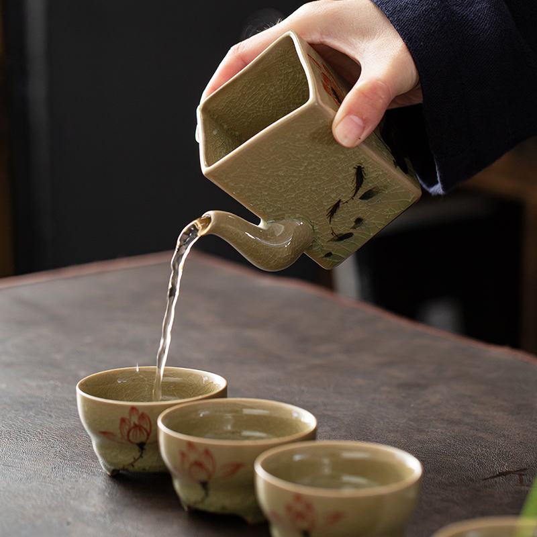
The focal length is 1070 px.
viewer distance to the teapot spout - 51 cm
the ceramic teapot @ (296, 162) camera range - 50 cm
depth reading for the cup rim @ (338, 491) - 39 cm
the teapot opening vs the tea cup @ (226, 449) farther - the teapot opening
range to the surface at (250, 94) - 55 cm
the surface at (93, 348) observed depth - 67 cm
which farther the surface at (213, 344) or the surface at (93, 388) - the surface at (213, 344)
